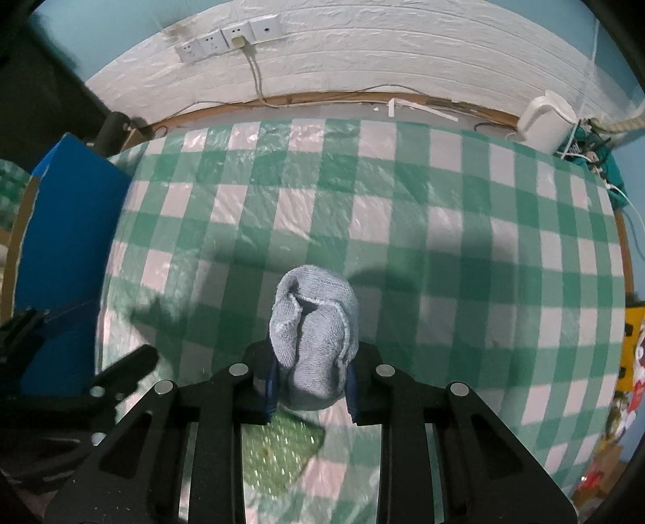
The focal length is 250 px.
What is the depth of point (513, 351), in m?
0.143
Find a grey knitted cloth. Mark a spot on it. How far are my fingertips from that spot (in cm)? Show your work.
Where the fingertips would meet: at (314, 330), depth ≈ 12.9 cm
Grey knitted cloth: at (314, 317), depth ≈ 9.1 cm
Ahead = object depth − fingertip depth = 9.1 − 12.9 = -3.8 cm
Right of the fingertips ≈ 0.0 cm
Down from the fingertips ≈ -1.6 cm
Distance = √(ahead² + right² + down²) = √((-3.8)² + 0.0² + (-1.6)²) = 4.1 cm
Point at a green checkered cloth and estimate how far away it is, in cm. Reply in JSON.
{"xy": [478, 252], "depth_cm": 16.7}
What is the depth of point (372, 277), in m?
0.179
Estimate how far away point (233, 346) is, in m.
0.181
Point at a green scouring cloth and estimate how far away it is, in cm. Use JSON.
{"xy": [276, 450], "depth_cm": 14.1}
